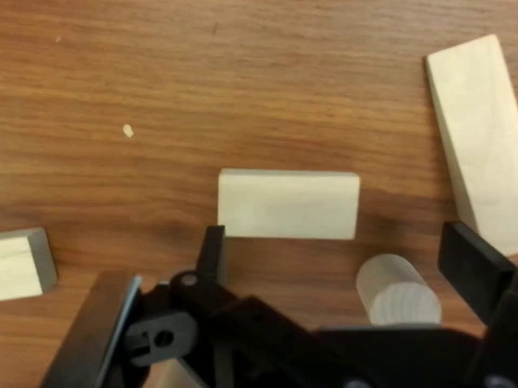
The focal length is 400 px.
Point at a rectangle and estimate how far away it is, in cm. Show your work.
Position in the image: (276, 203)
Endpoints: (218, 202), (357, 206)
Apparent size = sqrt((357 - 218)^2 + (206 - 202)^2) = 139 px
Actual size: about 5.7 cm
Depth = focal length * actual size / apparent size = 400 * 5.7 / 139 = 16.4 cm
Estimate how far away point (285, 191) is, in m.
0.161
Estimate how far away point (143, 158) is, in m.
0.184
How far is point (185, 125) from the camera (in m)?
0.180
